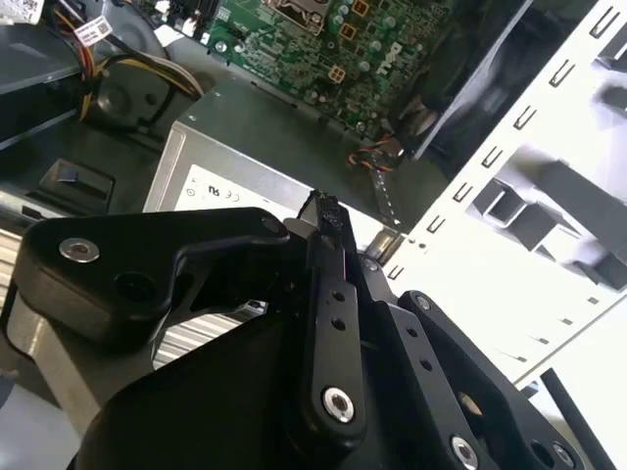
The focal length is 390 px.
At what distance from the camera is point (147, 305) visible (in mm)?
67

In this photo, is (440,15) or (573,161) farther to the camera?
(573,161)

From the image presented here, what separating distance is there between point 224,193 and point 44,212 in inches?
4.03

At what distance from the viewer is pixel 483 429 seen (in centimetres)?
8.4

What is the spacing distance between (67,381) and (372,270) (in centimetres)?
8.4

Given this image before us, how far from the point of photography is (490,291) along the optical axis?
0.46 m

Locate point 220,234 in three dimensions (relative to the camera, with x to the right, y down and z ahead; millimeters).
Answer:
(-22, 0, 95)

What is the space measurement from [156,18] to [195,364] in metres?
0.32

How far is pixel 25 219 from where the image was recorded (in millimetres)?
217

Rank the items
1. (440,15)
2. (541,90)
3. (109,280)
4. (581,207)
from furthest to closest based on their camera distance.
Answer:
(581,207), (440,15), (541,90), (109,280)

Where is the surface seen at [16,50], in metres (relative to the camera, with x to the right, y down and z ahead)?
(-0.193, -0.120, 0.250)

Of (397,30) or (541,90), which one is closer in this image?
(541,90)

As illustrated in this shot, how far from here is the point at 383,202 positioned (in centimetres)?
25.7

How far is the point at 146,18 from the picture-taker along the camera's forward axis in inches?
11.78

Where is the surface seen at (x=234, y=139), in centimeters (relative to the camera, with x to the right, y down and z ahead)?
(-4.3, -5.3, 21.7)

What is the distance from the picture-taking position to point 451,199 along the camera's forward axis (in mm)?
202

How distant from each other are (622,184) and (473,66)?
293 mm

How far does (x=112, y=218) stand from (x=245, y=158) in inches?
5.19

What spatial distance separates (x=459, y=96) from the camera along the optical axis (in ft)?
0.62

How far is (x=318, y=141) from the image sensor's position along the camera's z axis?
295 mm

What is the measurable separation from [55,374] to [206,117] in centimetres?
18.0

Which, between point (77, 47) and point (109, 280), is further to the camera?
point (77, 47)

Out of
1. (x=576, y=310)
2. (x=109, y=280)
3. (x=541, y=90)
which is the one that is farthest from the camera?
(x=576, y=310)
